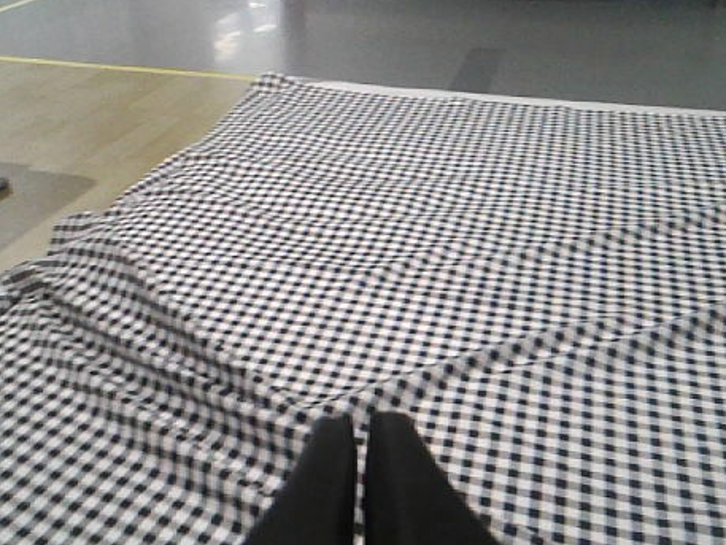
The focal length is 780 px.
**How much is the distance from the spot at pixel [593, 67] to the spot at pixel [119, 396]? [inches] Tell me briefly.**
distance from the spot at pixel [593, 67] to the spot at pixel [119, 396] is roughly 123.8 inches

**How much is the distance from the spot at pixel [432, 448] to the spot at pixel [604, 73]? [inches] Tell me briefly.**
distance from the spot at pixel [432, 448] to the spot at pixel [604, 73] is roughly 119.1 inches

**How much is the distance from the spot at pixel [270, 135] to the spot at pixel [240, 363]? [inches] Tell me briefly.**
distance from the spot at pixel [270, 135] to the spot at pixel [240, 363] is roughly 28.1 inches

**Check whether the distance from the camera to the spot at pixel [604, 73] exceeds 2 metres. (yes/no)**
Yes

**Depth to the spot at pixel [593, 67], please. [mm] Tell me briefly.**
Seen from the camera, the spot at pixel [593, 67] lies at a depth of 3461 millimetres.

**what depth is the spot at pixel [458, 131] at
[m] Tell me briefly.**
The range from the camera to the spot at pixel [458, 131] is 1.422 metres.

